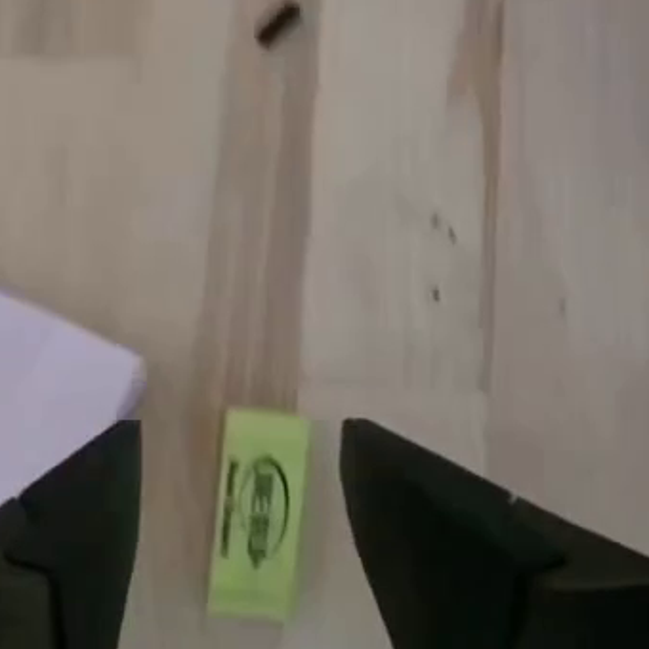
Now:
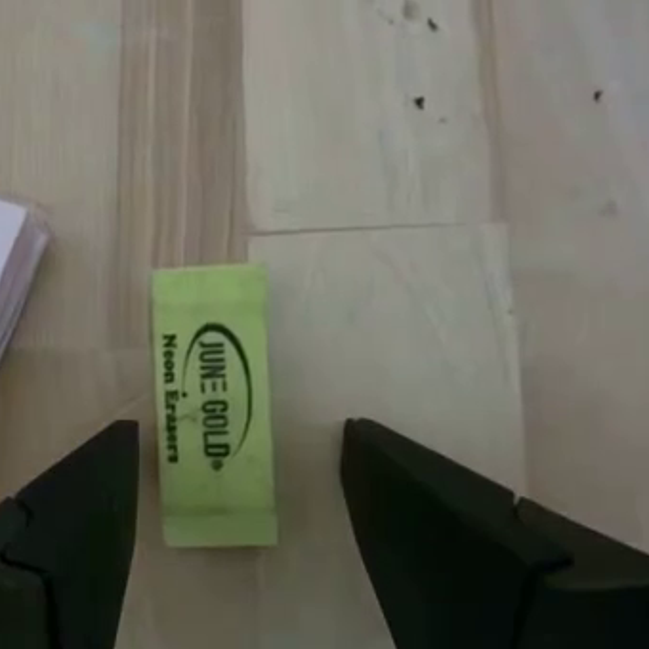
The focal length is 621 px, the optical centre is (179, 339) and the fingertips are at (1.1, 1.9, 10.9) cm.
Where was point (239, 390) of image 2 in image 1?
[279, 511]
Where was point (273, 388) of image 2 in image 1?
[304, 510]
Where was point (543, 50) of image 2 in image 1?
[524, 268]
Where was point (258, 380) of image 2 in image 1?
[294, 505]
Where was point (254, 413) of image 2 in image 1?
[287, 530]
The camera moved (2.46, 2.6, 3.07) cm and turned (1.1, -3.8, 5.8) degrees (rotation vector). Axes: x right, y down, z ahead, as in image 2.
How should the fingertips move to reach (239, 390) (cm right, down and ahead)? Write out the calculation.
Same point in image 1: (279, 511)
Lens distortion: small
Corrected for the turn = (279, 511) rotated by (-1.1, 3.8, -5.8) degrees = (340, 513)
Shift in y = 513 − 390 = 123 px
Pixels from centre = 513 − 339 = 174 px
Depth = (focal length × move down − pixels from centre × move ahead) ÷ shift = (621 × 2.6 − 174 × 3.07) ÷ 123 = (1614.6 − 534.18) ÷ 123 = 1080.42 ÷ 123 = 8.8 cm
Right of the camera = (x − centre x) × depth ÷ focal length = (239 − 179) × 8.8 ÷ 621 = 0.9 cm
Down from the camera = (y − centre y) × depth ÷ focal length = (390 − 339) × 8.8 ÷ 621 = 0.7 cm
From the fingertips = (right, down, depth) − fingertips = (0.9, 0.7, 8.8) − (1.1, 1.9, 10.9) = (-0.2, -1.2, -2.1) cm
Would closing now pinch that exact spot? no
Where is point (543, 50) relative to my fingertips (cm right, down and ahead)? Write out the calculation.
Same point in image 1: (524, 268)
Lens distortion: small
Corrected for the turn = (524, 268) rotated by (-1.1, 3.8, -5.8) degrees = (570, 240)
Shift in y = 240 − 50 = 190 px
Pixels from centre = 240 − 339 = -99 px
Depth = (focal length × move down − pixels from centre × move ahead) ÷ shift = (621 × 2.6 − (-99) × 3.07) ÷ 190 = (1614.6 − (-303.93)) ÷ 190 = 1918.53 ÷ 190 = 10.1 cm
Right of the camera = (x − centre x) × depth ÷ focal length = (543 − 179) × 10.1 ÷ 621 = 5.9 cm
Down from the camera = (y − centre y) × depth ÷ focal length = (50 − 339) × 10.1 ÷ 621 = -4.7 cm
From the fingertips = (right, down, depth) − fingertips = (5.9, -4.7, 10.1) − (1.1, 1.9, 10.9) = (4.8, -6.6, -0.8) cm
Would closing now pinch that exact spot? no
